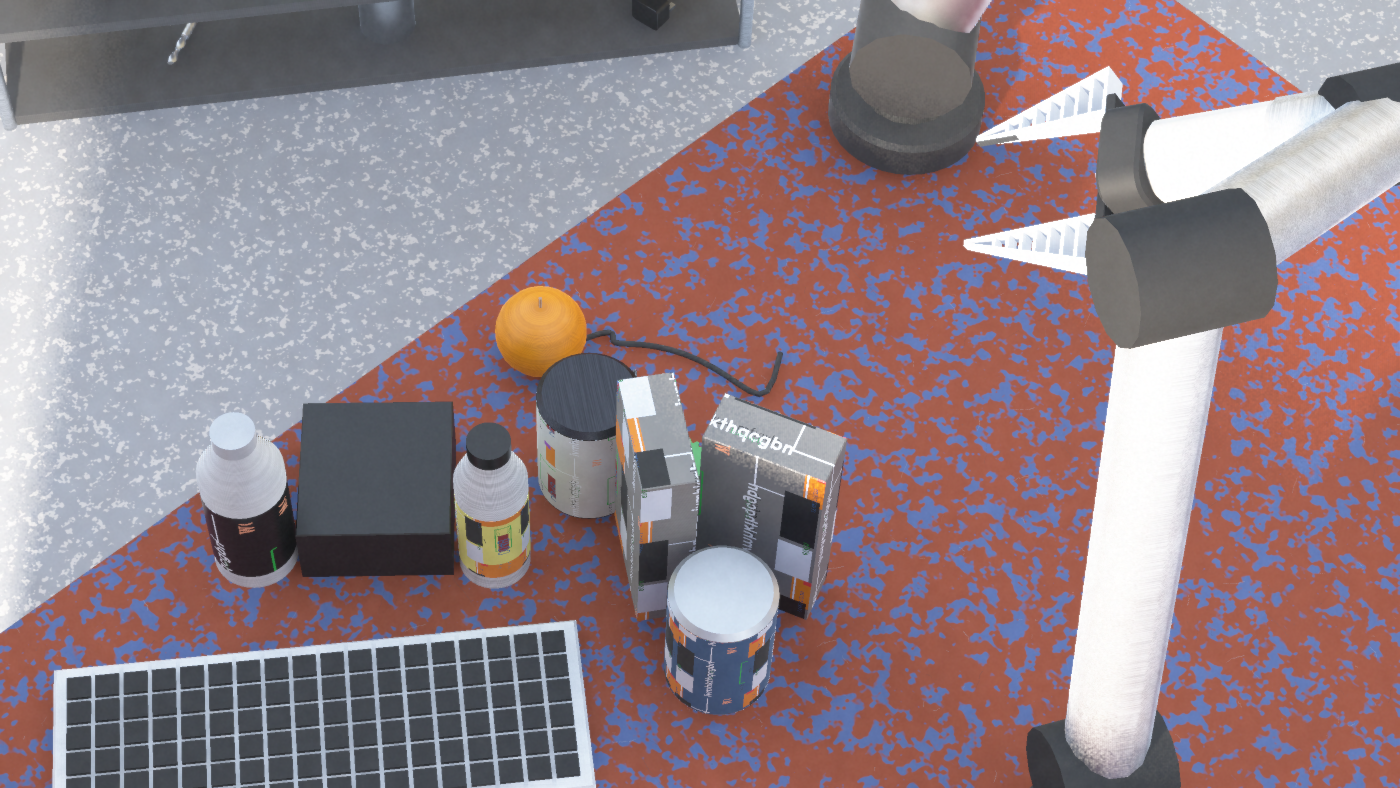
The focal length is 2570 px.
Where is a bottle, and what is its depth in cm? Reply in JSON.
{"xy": [492, 509], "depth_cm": 173.1}
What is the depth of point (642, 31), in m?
3.060
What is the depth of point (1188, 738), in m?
1.770
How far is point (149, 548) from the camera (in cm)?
182.6
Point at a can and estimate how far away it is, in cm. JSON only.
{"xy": [720, 629], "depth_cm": 167.9}
